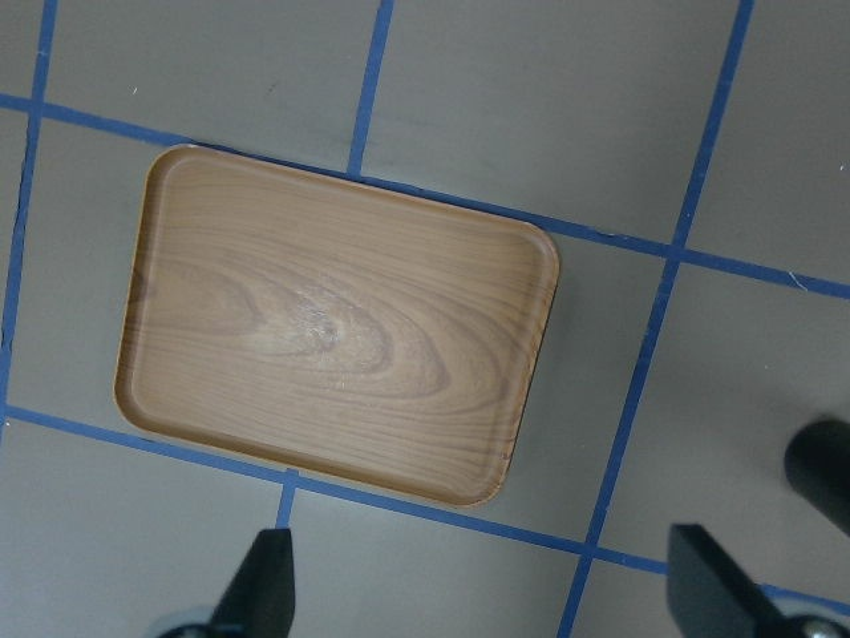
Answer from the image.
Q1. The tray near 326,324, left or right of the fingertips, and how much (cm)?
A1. left: 9.4 centimeters

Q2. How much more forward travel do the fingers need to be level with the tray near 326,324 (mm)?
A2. ~316 millimeters

